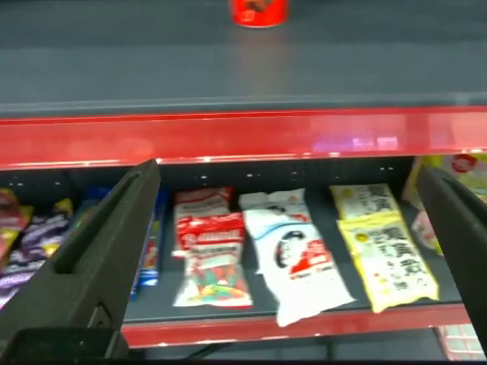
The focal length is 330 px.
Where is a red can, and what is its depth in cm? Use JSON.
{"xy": [258, 13], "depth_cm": 36.5}
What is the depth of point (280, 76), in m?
0.289
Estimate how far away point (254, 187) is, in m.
0.709
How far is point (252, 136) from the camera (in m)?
0.260
